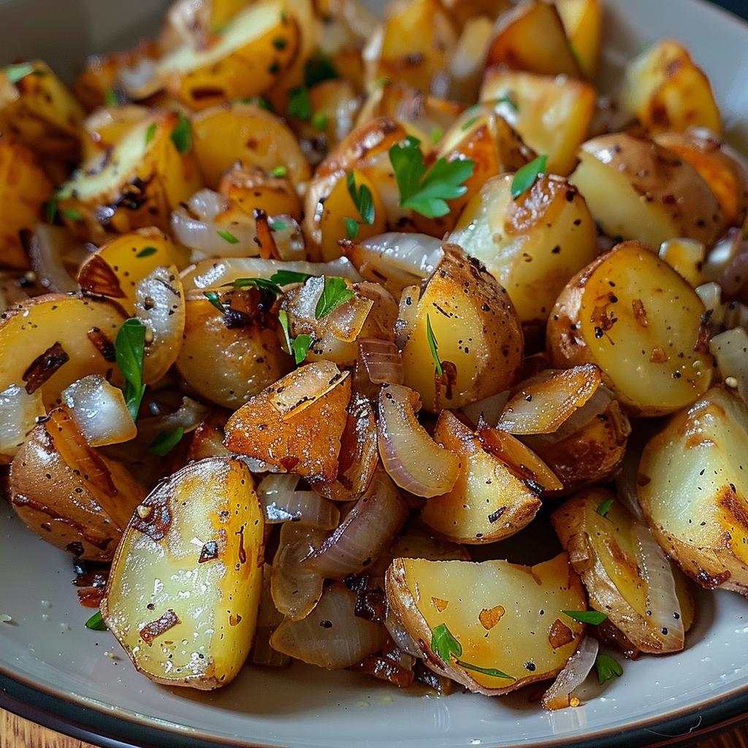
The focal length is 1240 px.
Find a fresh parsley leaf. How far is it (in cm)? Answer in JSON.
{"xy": [131, 361], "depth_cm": 27.7}
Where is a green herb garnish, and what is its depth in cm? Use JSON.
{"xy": [429, 180], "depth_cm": 30.8}
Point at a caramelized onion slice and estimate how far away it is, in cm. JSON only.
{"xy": [413, 445], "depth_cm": 25.8}
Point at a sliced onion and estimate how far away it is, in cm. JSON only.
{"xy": [659, 591], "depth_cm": 26.3}
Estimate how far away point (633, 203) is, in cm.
31.2
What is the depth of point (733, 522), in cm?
25.6
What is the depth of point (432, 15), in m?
0.382
